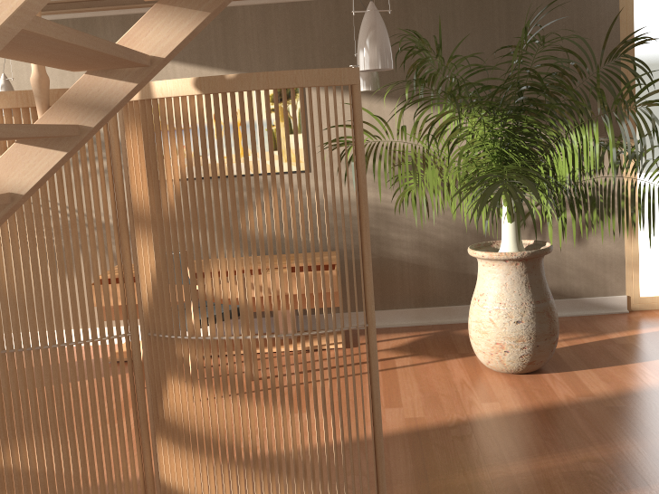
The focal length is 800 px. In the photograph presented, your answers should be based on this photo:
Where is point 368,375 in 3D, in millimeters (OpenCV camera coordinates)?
(122, 395, 2484)

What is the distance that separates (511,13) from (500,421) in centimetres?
301

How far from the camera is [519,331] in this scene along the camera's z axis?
444 centimetres

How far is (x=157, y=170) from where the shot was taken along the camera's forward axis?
2.44 metres

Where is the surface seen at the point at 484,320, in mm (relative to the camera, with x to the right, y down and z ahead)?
(875, 415, 4526)

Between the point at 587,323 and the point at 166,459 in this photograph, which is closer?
the point at 166,459

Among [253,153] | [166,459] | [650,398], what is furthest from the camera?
[650,398]

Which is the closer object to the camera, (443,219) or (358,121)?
(358,121)

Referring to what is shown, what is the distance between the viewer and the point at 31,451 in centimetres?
252

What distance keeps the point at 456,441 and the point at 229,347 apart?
1659 mm

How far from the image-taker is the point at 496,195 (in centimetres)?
364

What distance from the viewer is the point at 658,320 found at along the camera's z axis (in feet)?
18.2

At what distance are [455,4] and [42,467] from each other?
426 centimetres

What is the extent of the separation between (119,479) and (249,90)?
1317mm

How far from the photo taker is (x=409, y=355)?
5.15 m

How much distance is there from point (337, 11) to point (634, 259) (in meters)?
2.78

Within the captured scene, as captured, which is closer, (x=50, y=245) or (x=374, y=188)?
(x=50, y=245)

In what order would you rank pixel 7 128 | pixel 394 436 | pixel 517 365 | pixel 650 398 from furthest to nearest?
pixel 517 365 > pixel 650 398 > pixel 394 436 > pixel 7 128

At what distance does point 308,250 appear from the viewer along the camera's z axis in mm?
5865

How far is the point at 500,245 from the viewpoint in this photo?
482 centimetres

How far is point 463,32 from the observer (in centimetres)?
560

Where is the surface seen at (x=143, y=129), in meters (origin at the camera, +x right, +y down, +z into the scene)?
(-0.56, -0.35, 2.42)

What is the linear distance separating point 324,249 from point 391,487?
2.75 metres
